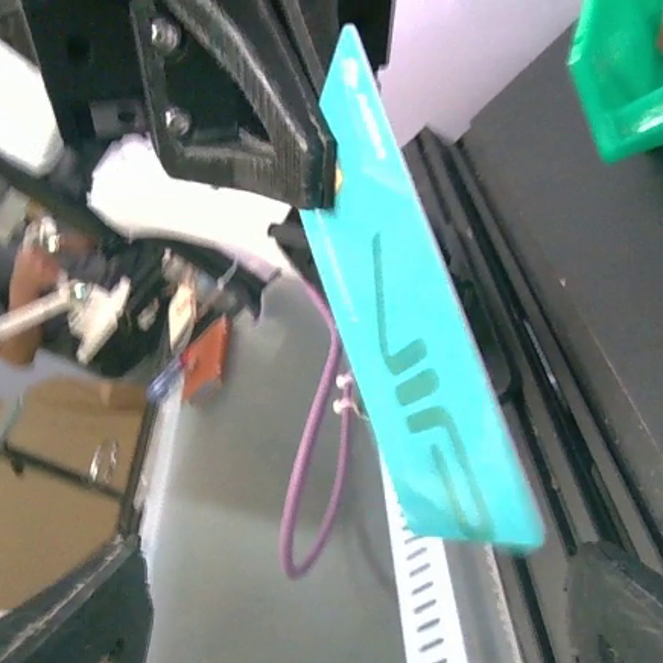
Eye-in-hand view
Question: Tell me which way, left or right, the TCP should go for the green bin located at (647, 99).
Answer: The answer is right.

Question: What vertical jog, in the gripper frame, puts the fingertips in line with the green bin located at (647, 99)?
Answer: You'd move 6 cm up.

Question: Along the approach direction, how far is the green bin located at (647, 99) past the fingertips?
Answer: Around 31 cm to go.

